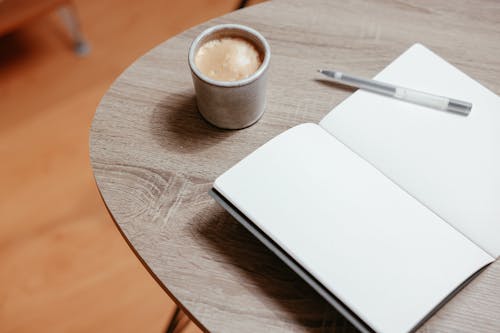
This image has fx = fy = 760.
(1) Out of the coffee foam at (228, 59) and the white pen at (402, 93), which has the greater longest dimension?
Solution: The white pen
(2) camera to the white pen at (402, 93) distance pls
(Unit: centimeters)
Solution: 70.2 cm
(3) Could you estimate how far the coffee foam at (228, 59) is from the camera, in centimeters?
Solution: 66.9 cm
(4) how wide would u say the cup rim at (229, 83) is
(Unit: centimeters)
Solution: 7.0 cm
